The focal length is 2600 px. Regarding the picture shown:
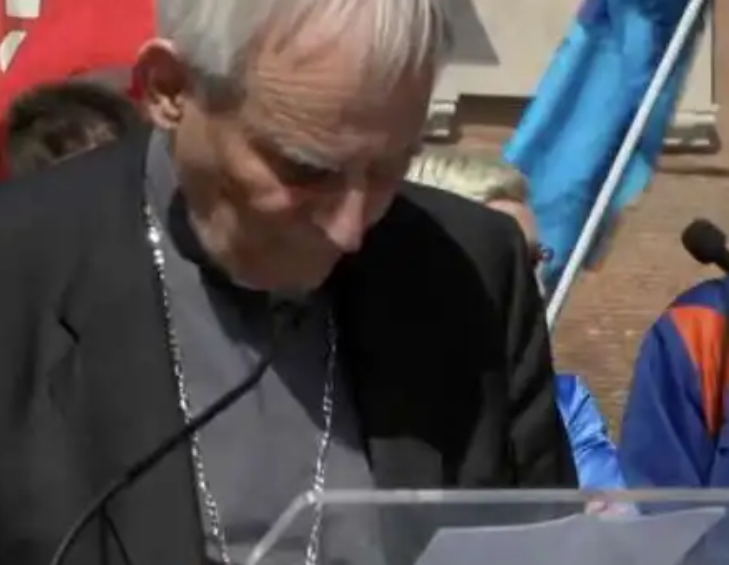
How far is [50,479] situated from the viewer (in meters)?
1.88

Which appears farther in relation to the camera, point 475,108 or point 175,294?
point 475,108

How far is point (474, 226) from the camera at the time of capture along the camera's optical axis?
2.17 m

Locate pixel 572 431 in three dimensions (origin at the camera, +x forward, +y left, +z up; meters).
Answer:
(3.73, -0.30, -0.21)

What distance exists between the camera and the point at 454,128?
9336 mm

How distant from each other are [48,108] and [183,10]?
4.04ft

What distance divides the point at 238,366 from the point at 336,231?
187 millimetres

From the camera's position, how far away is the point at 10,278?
196cm

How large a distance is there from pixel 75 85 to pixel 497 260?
1.12m

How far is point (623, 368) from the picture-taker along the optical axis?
997 centimetres

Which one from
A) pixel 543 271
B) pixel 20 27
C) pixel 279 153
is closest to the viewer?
pixel 279 153

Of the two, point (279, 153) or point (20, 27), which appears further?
point (20, 27)

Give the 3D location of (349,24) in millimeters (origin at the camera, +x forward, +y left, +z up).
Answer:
(1822, 10, 180)

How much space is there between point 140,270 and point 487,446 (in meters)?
0.30

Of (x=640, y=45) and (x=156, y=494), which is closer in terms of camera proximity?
(x=156, y=494)

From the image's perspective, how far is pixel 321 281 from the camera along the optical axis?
1963mm

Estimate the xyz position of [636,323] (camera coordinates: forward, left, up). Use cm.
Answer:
(1005, -105, -16)

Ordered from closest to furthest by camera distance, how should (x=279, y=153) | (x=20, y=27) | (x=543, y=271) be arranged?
1. (x=279, y=153)
2. (x=543, y=271)
3. (x=20, y=27)

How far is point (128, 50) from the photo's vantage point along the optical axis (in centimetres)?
406

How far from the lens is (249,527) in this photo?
194cm

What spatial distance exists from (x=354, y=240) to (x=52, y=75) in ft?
7.67

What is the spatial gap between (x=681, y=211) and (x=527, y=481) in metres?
8.09

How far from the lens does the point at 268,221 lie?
6.20ft
